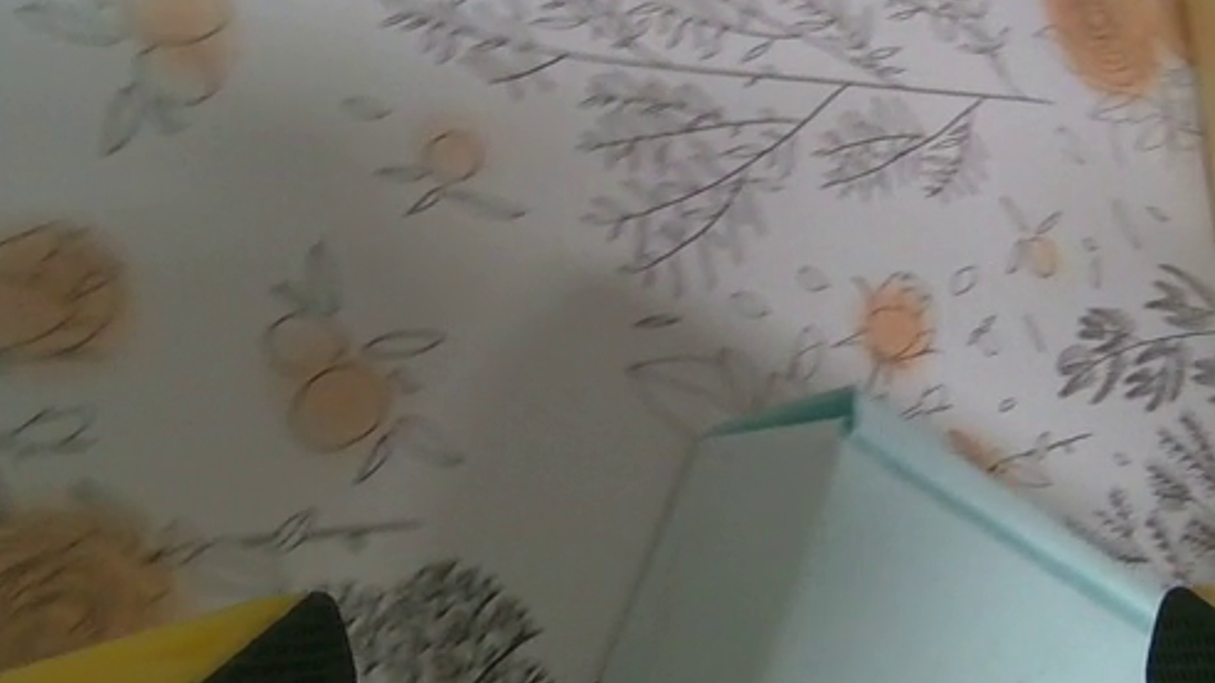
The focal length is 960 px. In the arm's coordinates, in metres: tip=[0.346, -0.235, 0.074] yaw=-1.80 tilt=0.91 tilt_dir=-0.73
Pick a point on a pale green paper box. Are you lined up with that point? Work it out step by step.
Pale green paper box: pixel (895, 679)
Where the gripper would land if lowered straight down: (539, 626)
Gap right in the image ≈ 0.030 m
Gap up in the image ≈ -0.006 m
Image right, in the arm's axes = (cos(yaw), sin(yaw)) = (cos(-1.80), sin(-1.80)) = (-0.227, -0.974)
Image up, in the arm's axes = (-sin(yaw), cos(yaw)) = (0.974, -0.227)
Move = gap right × image right + gap up × image up = 0.030 × (-0.227, -0.974) + (-0.006) × (0.974, -0.227) = (-0.013, -0.028) m
Target = tip + move = (0.346, -0.235) + (-0.013, -0.028) = (0.333, -0.263) m
Distance to move = √((-0.013)² + (-0.028)²) = 0.031 m
Lined up (within 0.02 m)? 0.031 ≥ 0.02, so no
